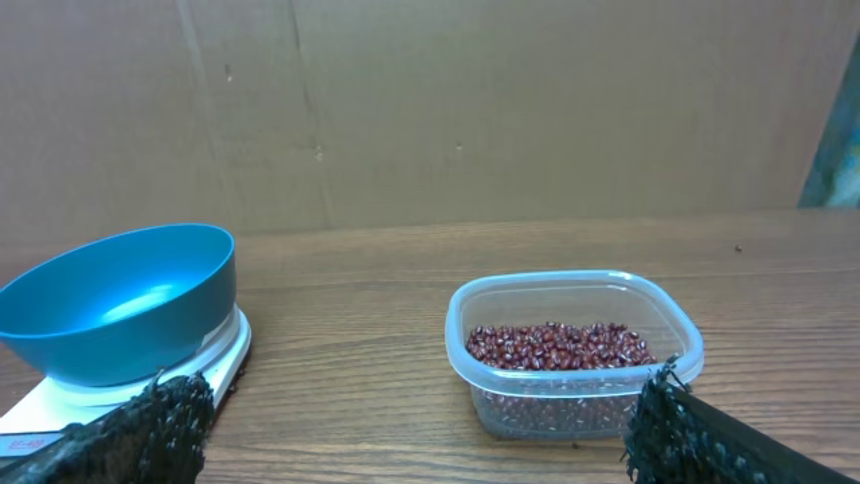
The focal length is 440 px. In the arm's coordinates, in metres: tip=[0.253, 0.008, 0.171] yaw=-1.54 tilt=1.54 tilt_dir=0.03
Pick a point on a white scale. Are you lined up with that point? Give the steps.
White scale: pixel (61, 404)
Where the gripper would land, going straight down: below the image
Offset right in the image ≈ -0.285 m
Offset up in the image ≈ 0.162 m
Image right, in the arm's axes = (cos(yaw), sin(yaw)) = (cos(-1.54), sin(-1.54)) = (0.031, -1.000)
Image up, in the arm's axes = (-sin(yaw), cos(yaw)) = (1.000, 0.031)
Move = offset right * image right + offset up * image up = -0.285 * (0.031, -1.000) + 0.162 * (1.000, 0.031) = (0.153, 0.290) m
New position = tip + move = (0.253, 0.008) + (0.153, 0.290) = (0.406, 0.298) m
Length of the move = sqrt(0.153^2 + 0.290^2) = 0.328 m
Lined up (within 0.02 m)? 0.328 >= 0.02, so no
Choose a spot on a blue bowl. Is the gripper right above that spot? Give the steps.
Blue bowl: pixel (102, 307)
Where the gripper would land, going straight down: below the image
Offset right in the image ≈ -0.302 m
Offset up in the image ≈ 0.247 m
Image right, in the arm's axes = (cos(yaw), sin(yaw)) = (cos(-1.54), sin(-1.54)) = (0.031, -1.000)
Image up, in the arm's axes = (-sin(yaw), cos(yaw)) = (1.000, 0.031)
Move = offset right * image right + offset up * image up = -0.302 * (0.031, -1.000) + 0.247 * (1.000, 0.031) = (0.238, 0.310) m
New position = tip + move = (0.253, 0.008) + (0.238, 0.310) = (0.491, 0.318) m
Length of the move = sqrt(0.238^2 + 0.310^2) = 0.391 m
Lined up (within 0.02 m)? 0.391 >= 0.02, so no
